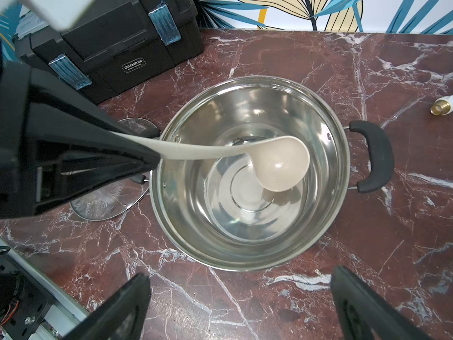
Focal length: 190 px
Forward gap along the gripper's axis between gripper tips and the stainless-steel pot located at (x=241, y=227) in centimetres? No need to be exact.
19 centimeters
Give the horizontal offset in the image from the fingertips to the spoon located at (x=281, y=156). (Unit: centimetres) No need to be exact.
right 6 centimeters
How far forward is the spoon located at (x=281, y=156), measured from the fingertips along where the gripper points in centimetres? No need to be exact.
20 centimeters
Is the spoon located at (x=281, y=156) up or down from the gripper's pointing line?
down
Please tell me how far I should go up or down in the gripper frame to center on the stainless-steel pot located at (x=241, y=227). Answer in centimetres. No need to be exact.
down 14 centimeters
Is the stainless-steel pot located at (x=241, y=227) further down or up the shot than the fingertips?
up
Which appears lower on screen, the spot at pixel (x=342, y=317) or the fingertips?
the spot at pixel (x=342, y=317)
